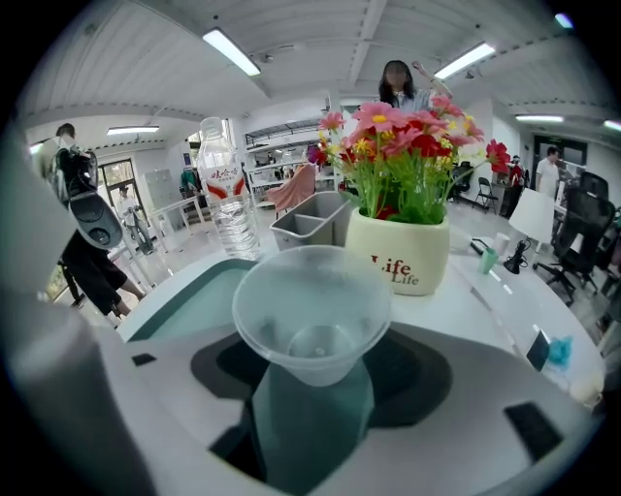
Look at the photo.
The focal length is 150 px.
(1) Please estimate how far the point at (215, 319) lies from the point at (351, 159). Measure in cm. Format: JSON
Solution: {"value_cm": 24.5}
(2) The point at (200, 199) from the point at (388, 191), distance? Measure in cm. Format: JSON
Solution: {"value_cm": 581.0}
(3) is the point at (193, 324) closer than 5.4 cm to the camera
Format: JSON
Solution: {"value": false}
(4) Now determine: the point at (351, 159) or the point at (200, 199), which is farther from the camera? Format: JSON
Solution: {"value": "point at (200, 199)"}
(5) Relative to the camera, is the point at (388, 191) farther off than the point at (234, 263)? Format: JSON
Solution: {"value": false}
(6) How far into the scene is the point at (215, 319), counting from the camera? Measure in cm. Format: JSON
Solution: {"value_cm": 14.0}
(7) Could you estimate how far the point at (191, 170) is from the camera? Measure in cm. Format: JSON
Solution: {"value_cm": 396.9}
